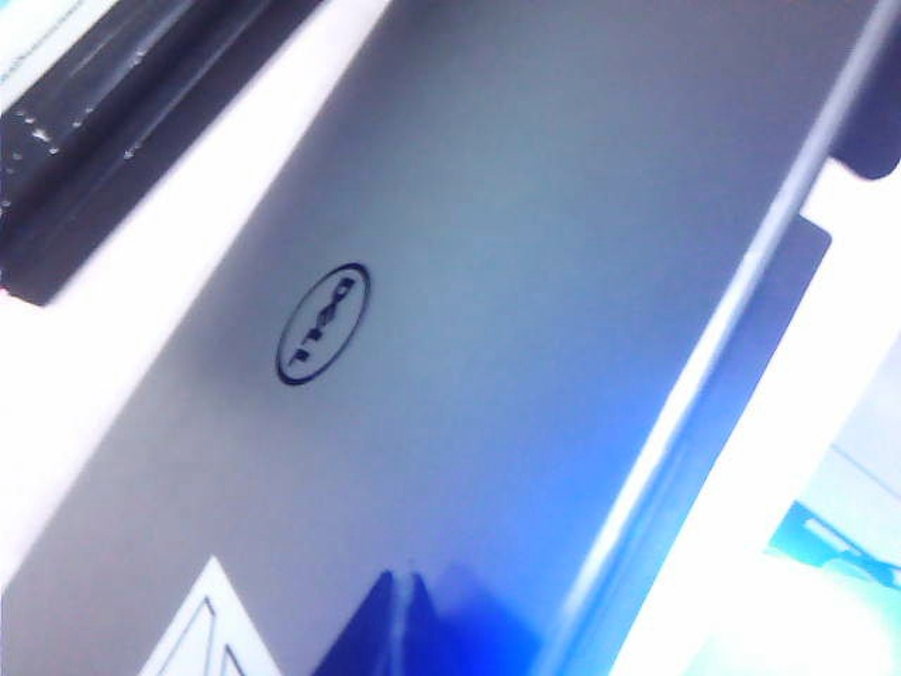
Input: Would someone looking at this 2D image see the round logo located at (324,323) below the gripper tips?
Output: no
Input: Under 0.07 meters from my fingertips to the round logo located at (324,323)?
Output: no
